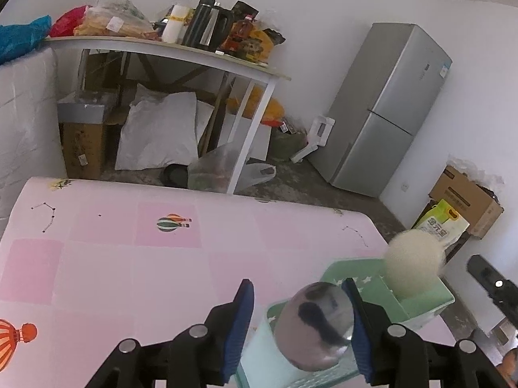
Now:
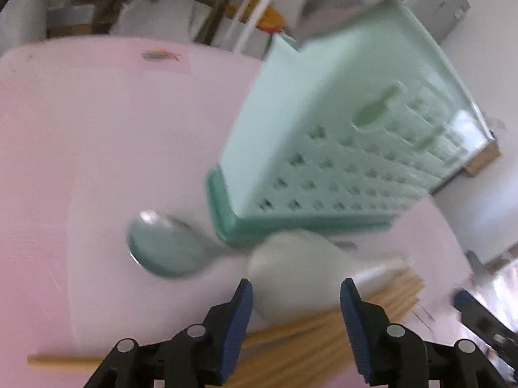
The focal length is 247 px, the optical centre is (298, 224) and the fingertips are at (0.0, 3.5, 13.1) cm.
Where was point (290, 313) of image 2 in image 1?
out of view
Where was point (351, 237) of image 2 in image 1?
[342, 385]
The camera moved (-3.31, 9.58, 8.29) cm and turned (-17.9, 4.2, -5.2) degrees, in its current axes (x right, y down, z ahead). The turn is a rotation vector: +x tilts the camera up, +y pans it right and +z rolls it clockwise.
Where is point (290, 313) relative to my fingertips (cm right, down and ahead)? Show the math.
In image 1: out of view, so can't triangulate
Estimated depth ≈ 13.5 cm
Right of the camera ≈ -0.5 cm
Down from the camera ≈ 5.1 cm
From the fingertips = (right, down, depth) - fingertips = (-0.5, 5.1, 13.5) - (0.0, 3.5, 13.1) = (-0.5, 1.6, 0.4) cm
Is that point where the fingertips would close? maybe
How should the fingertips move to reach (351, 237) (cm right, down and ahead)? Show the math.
In image 1: (342, 385)
Lens distortion: too large to triangulate
Estimated depth ≈ 21.3 cm
Right of the camera = (x - centre x) · depth / focal length = (351 - 298) · 21.3 / 247 = 4.6 cm
Down from the camera = (y - centre y) · depth / focal length = (237 - 224) · 21.3 / 247 = 1.1 cm
From the fingertips = (right, down, depth) - fingertips = (4.6, 1.1, 21.3) - (0.0, 3.5, 13.1) = (4.6, -2.4, 8.2) cm
Is that point where the fingertips would close? no
